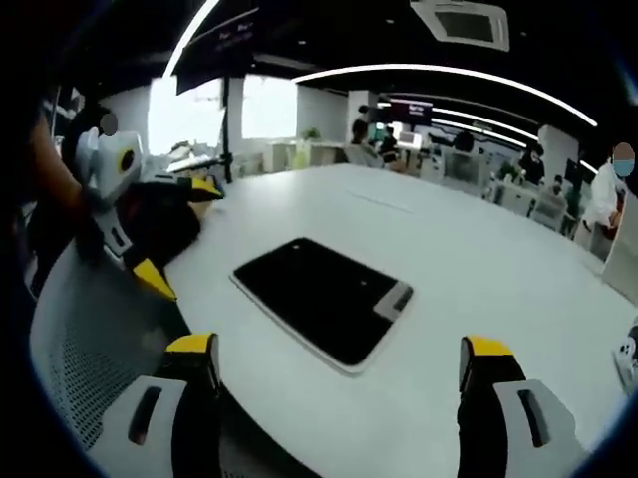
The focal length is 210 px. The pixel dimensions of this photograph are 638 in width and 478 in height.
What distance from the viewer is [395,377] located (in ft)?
0.560

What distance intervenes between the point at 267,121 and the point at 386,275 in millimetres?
5480

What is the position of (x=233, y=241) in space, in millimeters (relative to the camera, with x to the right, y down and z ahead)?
(-195, -5, 384)

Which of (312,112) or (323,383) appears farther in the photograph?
(312,112)

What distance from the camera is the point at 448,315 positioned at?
0.242m

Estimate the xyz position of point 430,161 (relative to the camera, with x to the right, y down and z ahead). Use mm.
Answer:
(1314, -1110, 2471)

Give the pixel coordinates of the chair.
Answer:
(85, 329)

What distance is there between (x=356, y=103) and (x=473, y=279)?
6.897 meters

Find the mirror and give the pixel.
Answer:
[324,297]

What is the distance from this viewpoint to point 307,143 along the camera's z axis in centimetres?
386.1

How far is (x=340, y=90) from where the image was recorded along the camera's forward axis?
5.446 m

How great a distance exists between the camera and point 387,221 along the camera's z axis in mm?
505

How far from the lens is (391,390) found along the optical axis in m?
0.158

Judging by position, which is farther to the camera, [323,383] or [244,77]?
[244,77]

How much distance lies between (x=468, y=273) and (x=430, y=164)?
8.632 feet

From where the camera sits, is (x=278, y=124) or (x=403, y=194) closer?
(x=403, y=194)

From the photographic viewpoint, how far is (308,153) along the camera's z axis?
3889 millimetres

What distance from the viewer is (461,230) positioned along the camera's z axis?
49.6 cm

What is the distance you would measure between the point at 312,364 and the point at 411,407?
0.349ft
